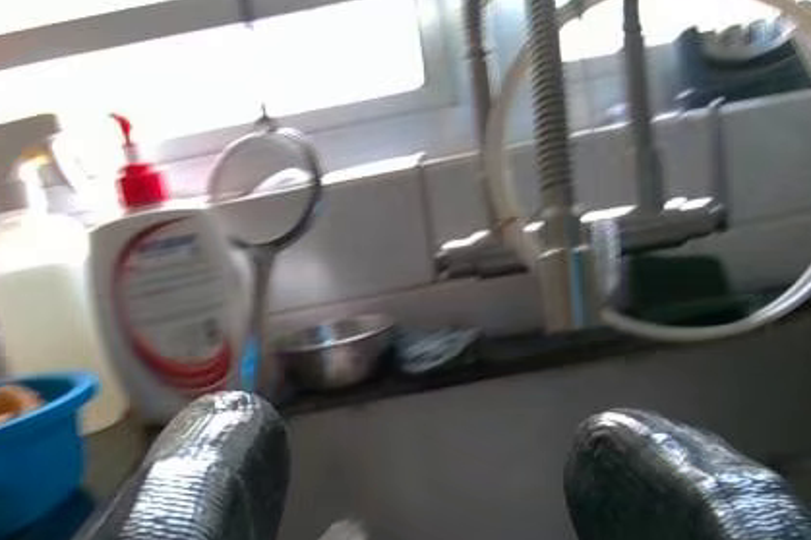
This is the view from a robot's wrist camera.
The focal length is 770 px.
**What does the smaller steel bowl at (341, 353) measure across? Give it in millimetres.**
72 mm

**distance camera the smaller steel bowl at (341, 353)
Give it in millimetres.**
494 mm

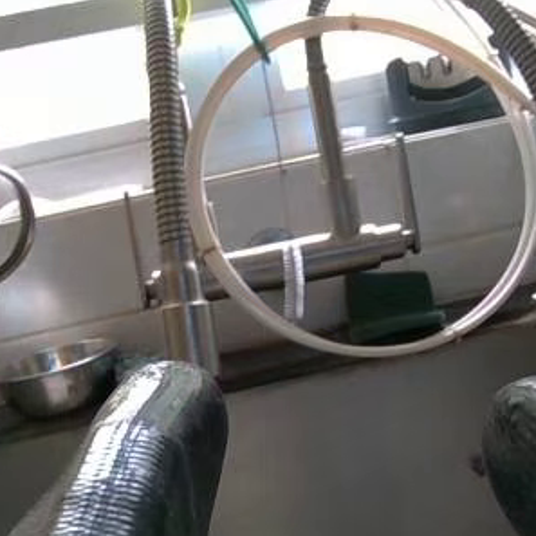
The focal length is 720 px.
**distance camera the smaller steel bowl at (62, 379)
Give it in millimetres.**
479 mm

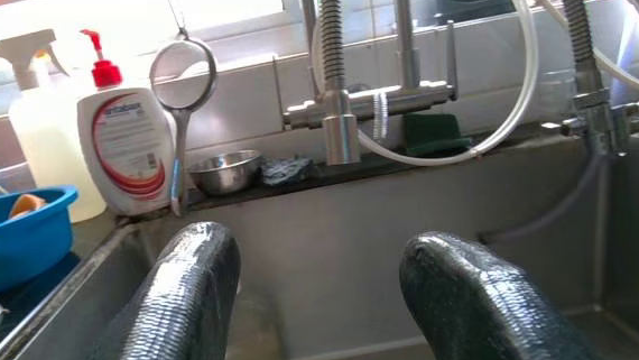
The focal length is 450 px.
**distance camera the bottle at (124, 125)
Give it in millimetres.**
467 mm

